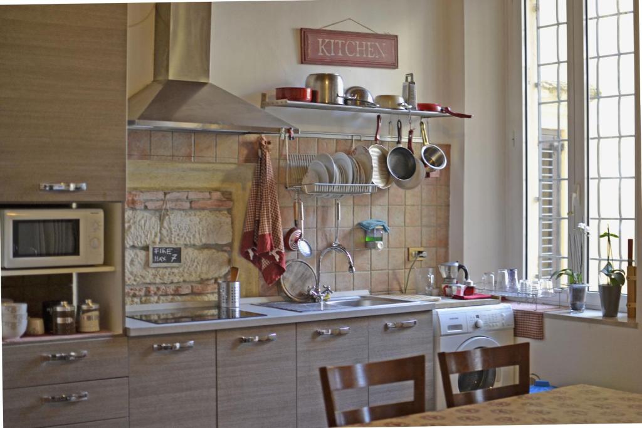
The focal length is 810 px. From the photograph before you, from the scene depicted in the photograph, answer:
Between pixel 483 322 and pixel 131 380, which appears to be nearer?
pixel 131 380

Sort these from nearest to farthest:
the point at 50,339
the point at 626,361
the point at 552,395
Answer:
the point at 552,395 → the point at 50,339 → the point at 626,361

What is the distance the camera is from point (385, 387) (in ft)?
13.1

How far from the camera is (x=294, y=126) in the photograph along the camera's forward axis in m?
4.20

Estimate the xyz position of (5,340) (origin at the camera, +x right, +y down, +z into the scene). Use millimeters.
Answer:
(-1211, 486, 3100)

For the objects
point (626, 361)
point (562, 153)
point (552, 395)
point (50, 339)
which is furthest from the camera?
point (562, 153)

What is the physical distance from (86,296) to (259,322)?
82cm

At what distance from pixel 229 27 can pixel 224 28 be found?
0.03m

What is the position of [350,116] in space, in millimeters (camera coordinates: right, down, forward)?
(169, -551, 4586)

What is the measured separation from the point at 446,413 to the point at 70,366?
1.56 meters

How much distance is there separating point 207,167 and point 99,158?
841mm

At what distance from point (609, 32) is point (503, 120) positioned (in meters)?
0.82

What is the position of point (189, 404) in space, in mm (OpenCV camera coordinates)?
(-554, 803, 3406)

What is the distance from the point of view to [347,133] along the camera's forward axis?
4.56m

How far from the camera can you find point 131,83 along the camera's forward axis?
153 inches

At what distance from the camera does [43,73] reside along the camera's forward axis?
125 inches

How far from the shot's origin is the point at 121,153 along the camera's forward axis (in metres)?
3.34

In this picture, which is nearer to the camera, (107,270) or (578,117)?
(107,270)

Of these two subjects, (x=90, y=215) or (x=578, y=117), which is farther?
(x=578, y=117)

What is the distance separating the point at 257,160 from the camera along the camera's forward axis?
420 cm

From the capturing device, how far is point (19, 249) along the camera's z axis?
322 centimetres

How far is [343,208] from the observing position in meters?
4.55

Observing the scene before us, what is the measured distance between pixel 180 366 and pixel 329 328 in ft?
2.50
